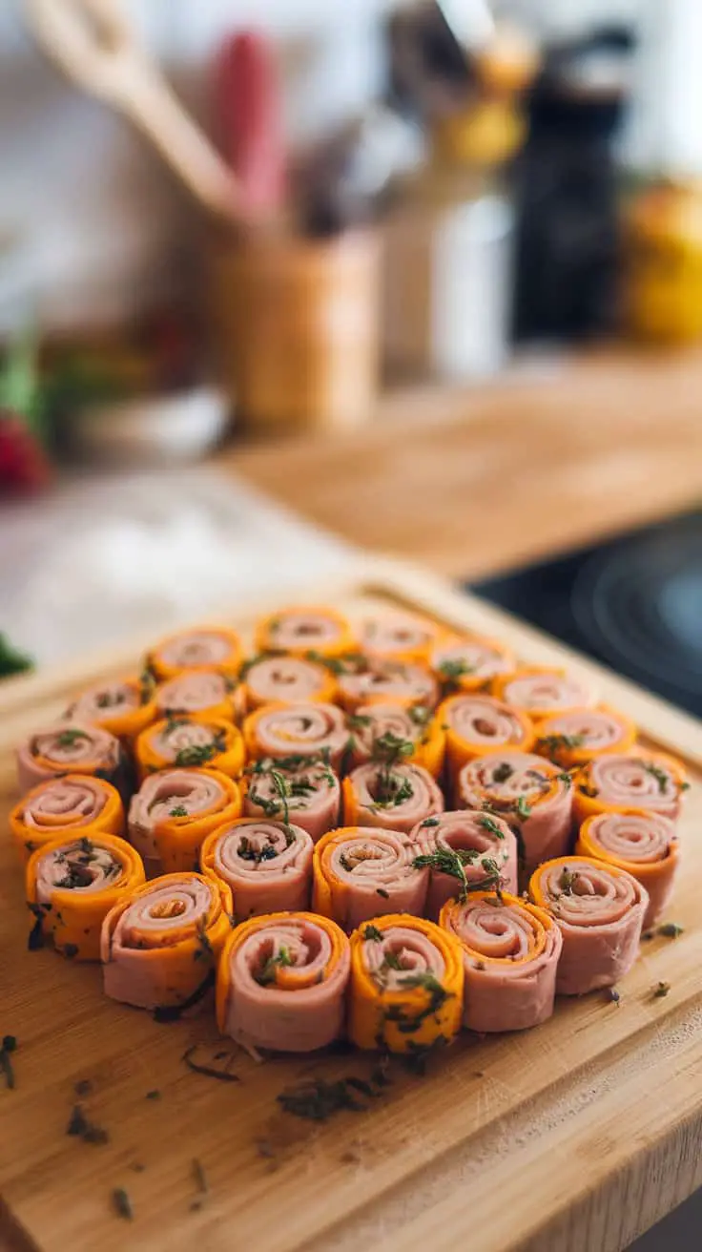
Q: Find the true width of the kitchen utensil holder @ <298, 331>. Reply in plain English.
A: 0.12 meters, roughly.
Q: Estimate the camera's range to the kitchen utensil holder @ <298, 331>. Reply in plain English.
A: Approximately 1.58 meters.
